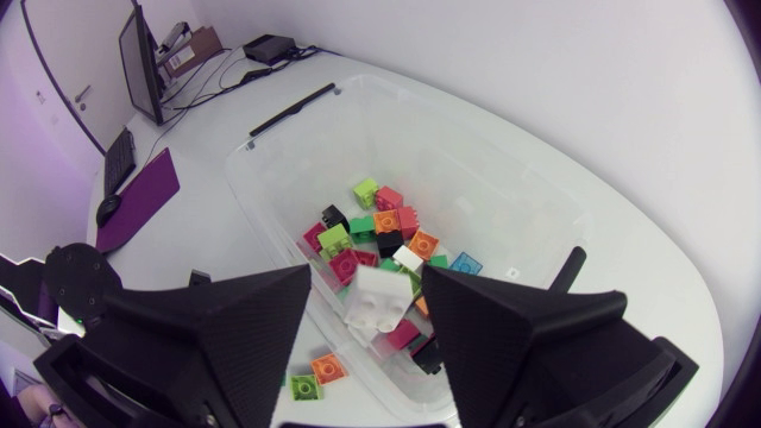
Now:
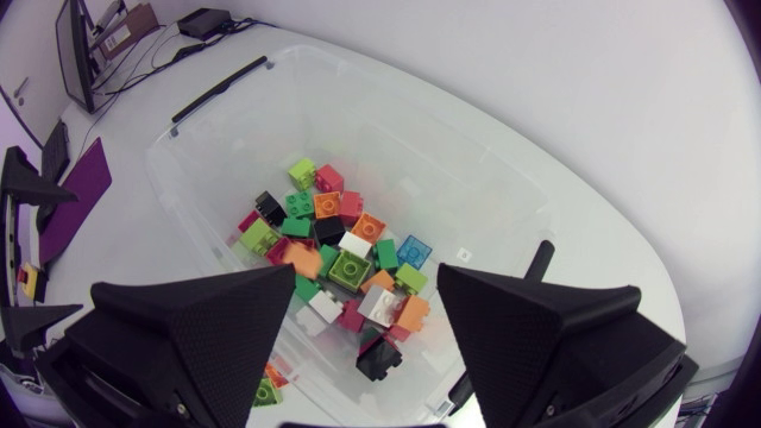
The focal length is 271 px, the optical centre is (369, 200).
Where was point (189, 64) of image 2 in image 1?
[257, 87]
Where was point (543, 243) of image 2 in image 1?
[575, 250]
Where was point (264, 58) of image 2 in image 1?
[332, 85]
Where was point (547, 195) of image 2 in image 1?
[582, 208]
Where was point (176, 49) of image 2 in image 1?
[243, 72]
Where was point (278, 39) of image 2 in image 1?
[343, 67]
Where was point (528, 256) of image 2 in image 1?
[559, 265]
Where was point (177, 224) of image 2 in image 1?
[253, 220]
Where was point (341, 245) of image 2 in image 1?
[396, 257]
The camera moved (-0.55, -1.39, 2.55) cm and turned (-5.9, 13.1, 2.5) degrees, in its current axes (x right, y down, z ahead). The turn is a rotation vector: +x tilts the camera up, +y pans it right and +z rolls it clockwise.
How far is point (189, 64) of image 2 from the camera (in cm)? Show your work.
Match in image 1: (257, 87)
Lens distortion: too large to triangulate
Depth ≈ 54.1 cm
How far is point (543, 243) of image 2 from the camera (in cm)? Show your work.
Match in image 1: (575, 250)
Lens distortion: too large to triangulate
Depth ≈ 13.3 cm
